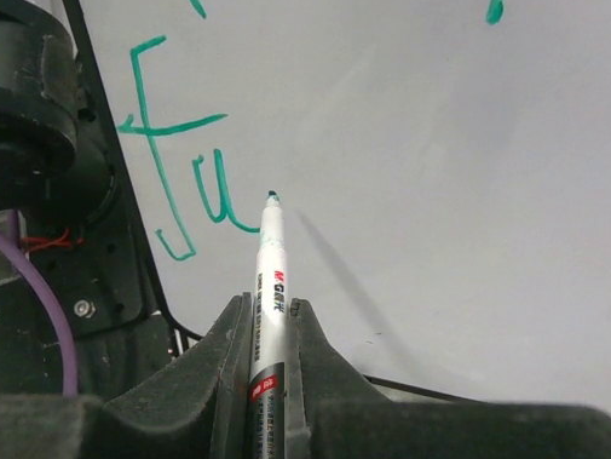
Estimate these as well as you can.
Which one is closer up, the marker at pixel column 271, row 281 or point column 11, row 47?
the marker at pixel column 271, row 281

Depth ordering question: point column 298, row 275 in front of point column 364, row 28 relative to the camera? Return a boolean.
false

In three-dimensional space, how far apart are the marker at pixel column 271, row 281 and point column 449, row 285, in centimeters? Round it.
10cm

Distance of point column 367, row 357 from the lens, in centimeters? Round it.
27cm

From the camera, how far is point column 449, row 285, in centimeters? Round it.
22cm

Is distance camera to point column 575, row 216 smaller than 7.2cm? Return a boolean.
false

